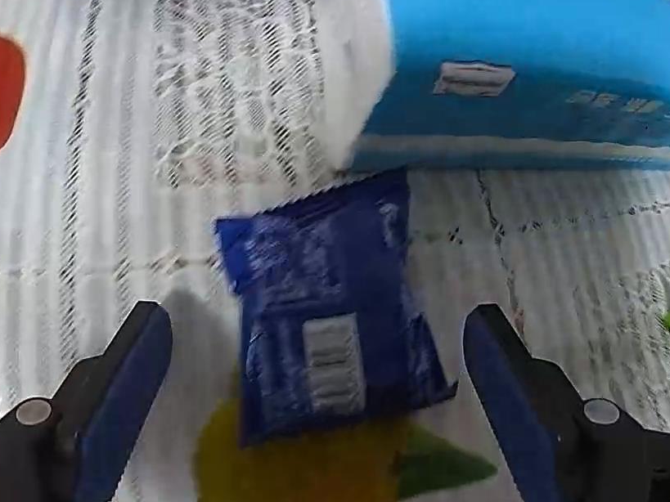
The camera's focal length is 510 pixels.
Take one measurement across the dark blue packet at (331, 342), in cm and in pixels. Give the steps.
Physical size ≈ 5.5 cm
Edges: (297, 201), (350, 420)
Size in pixels = √((350 - 297)² + (420 - 201)²) = 225 px
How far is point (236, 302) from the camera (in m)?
0.125
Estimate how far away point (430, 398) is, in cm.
11.4
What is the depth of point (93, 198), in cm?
13.0
